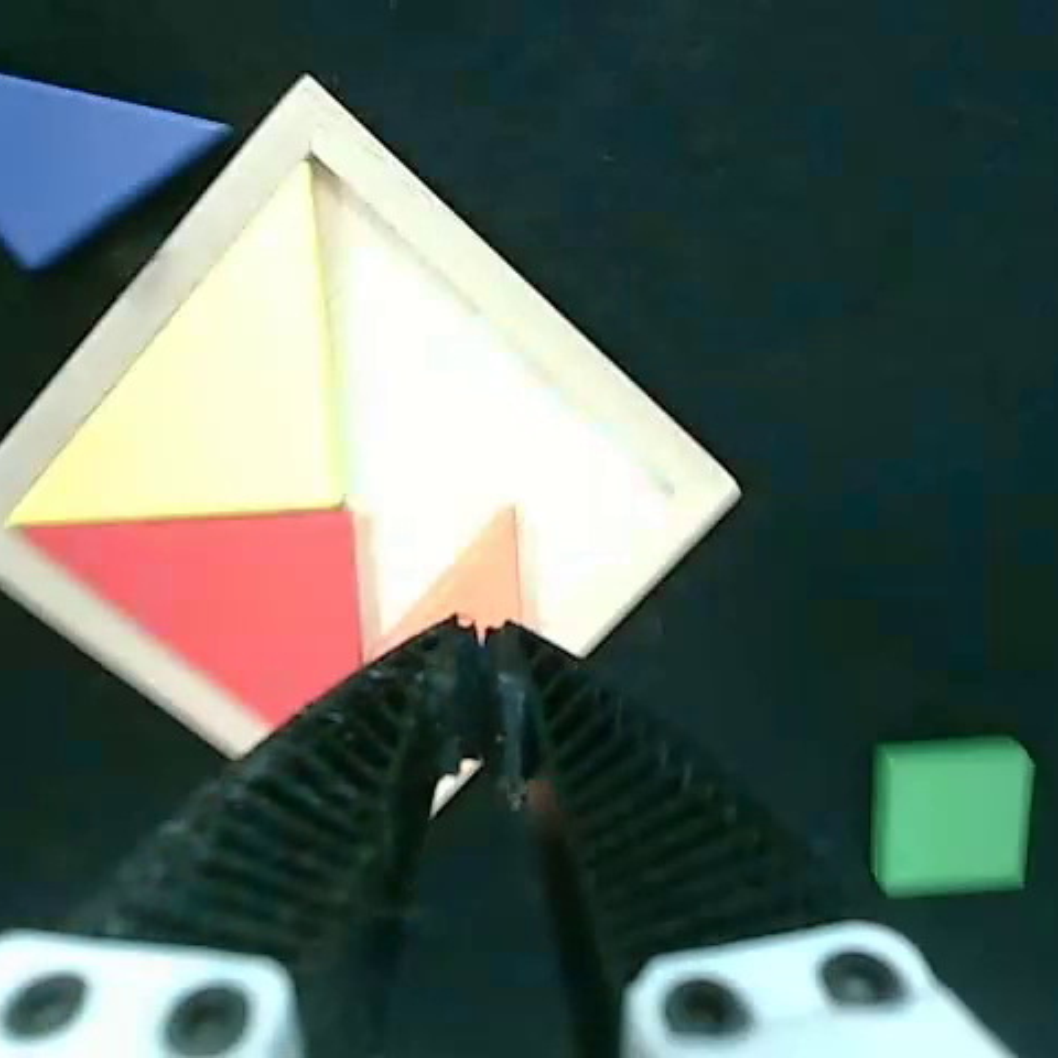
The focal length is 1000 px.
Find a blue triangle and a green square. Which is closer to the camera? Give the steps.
Blue triangle: pixel (45, 144), depth ≈ 19.7 cm
Green square: pixel (955, 810), depth ≈ 24.4 cm
Compare the depths: 19.7 < 24.4
Closer to the camera: blue triangle
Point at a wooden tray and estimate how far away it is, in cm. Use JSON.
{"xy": [124, 309], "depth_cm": 20.7}
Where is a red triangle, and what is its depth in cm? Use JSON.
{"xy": [210, 596], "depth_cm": 22.0}
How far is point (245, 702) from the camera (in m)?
0.23
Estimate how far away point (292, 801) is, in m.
0.10
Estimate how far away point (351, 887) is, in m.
0.09
